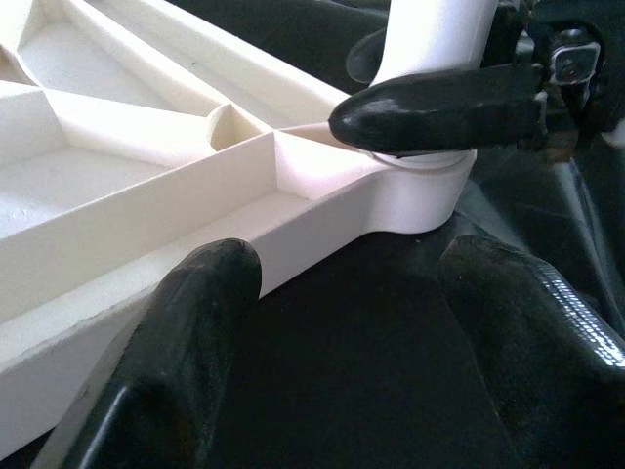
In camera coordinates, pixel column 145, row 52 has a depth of 9.0 inches.
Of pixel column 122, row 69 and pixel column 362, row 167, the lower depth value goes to pixel column 362, row 167.
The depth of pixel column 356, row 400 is 4.6 inches.
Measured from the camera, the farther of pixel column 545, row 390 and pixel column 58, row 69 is pixel column 58, row 69.
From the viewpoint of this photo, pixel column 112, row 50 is 10.0 inches away.
